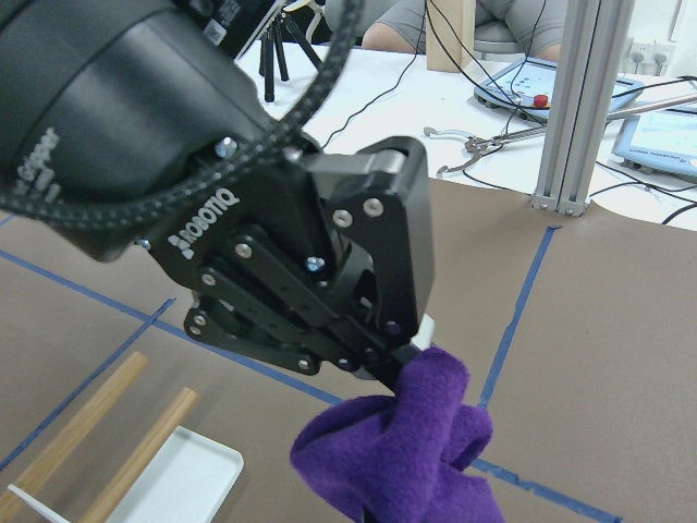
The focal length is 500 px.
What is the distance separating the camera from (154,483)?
1.536 feet

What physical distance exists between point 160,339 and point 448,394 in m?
0.50

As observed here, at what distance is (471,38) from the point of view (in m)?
1.29

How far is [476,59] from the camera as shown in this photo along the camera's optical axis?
4.292 feet

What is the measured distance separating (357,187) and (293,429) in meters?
0.41

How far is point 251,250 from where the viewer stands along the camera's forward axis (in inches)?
6.33

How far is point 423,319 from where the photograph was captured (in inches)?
7.77

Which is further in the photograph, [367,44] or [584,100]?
[367,44]

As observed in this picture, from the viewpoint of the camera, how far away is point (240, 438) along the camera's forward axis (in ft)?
1.62

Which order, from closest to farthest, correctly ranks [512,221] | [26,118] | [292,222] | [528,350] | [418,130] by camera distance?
[26,118] < [292,222] < [528,350] < [512,221] < [418,130]

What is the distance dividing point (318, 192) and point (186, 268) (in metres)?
0.06

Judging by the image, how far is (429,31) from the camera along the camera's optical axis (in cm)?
126.3

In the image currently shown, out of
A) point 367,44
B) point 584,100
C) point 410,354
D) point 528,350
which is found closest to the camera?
point 410,354

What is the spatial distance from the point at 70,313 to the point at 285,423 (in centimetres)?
34.7

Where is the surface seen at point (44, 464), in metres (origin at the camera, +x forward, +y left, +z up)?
(0.349, 0.213, -0.143)

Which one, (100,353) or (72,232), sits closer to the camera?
(72,232)

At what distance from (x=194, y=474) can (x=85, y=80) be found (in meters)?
0.43

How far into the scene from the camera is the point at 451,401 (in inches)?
6.98

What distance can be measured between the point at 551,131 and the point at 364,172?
1.781 feet

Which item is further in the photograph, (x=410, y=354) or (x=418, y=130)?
(x=418, y=130)

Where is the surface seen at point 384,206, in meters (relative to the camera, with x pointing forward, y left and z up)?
(0.137, -0.010, 0.015)

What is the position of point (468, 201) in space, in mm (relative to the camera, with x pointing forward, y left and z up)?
(724, -171, 85)

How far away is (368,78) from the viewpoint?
51.84 inches
